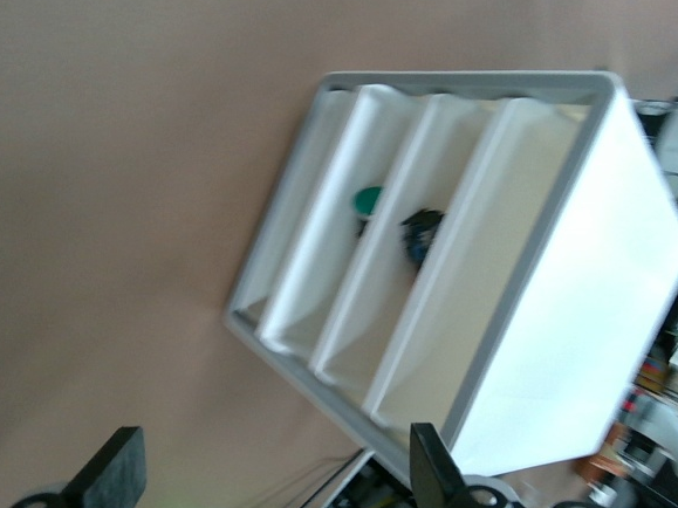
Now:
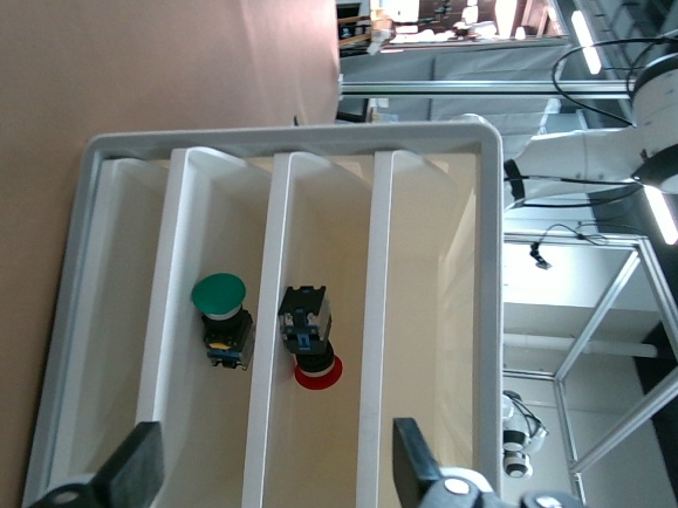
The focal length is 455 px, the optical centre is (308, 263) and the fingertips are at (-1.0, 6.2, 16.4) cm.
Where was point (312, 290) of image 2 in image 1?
[435, 214]
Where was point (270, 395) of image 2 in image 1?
[364, 269]
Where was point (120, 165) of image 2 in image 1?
[334, 95]
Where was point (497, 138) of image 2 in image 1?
[612, 91]
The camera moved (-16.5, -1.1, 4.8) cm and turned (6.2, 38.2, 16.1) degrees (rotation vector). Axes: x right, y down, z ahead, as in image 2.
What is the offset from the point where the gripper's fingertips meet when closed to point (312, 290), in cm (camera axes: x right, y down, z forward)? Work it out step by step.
Match in image 1: (435, 214)
Lens distortion: small
With the camera's turn undone = (435, 214) rotated by (-6.2, -38.2, -16.1) degrees = (110, 274)
Disparity in x = 110 - 312 = -202 px
Pixels from centre = 110 - 308 = -198 px
Depth = (focal length * move right - pixels from centre * move ahead) / disparity = (455 * (-16.5) - (-198) * 4.8) / (-202) = (-7507.5 - (-950.4)) / (-202) = -6557.1 / (-202) = 32.5 cm
Right of the camera = (x - centre x) * depth / focal length = (312 - 308) * 32.5 / 455 = 0.3 cm
Down from the camera = (y - centre y) * depth / focal length = (290 - 263) * 32.5 / 455 = 1.9 cm
From the fingertips = (right, down, depth) - fingertips = (0.3, 1.9, 32.5) - (-1.0, 6.2, 16.4) = (1.3, -4.3, 16.1) cm
Between the fingers? no
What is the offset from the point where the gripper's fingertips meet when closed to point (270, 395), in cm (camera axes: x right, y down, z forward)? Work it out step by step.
Match in image 1: (364, 269)
Lens distortion: small
With the camera's turn undone = (364, 269) rotated by (-6.2, -38.2, -16.1) degrees = (44, 355)
Disparity in x = 44 - 270 = -226 px
Pixels from centre = 44 - 308 = -264 px
Depth = (focal length * move right - pixels from centre * move ahead) / disparity = (455 * (-16.5) - (-264) * 4.8) / (-226) = (-7507.5 - (-1267.2)) / (-226) = -6240.3 / (-226) = 27.6 cm
Right of the camera = (x - centre x) * depth / focal length = (270 - 308) * 27.6 / 455 = -2.3 cm
Down from the camera = (y - centre y) * depth / focal length = (395 - 263) * 27.6 / 455 = 8.0 cm
From the fingertips = (right, down, depth) - fingertips = (-2.3, 8.0, 27.6) - (-1.0, 6.2, 16.4) = (-1.3, 1.8, 11.2) cm
Between the fingers? no
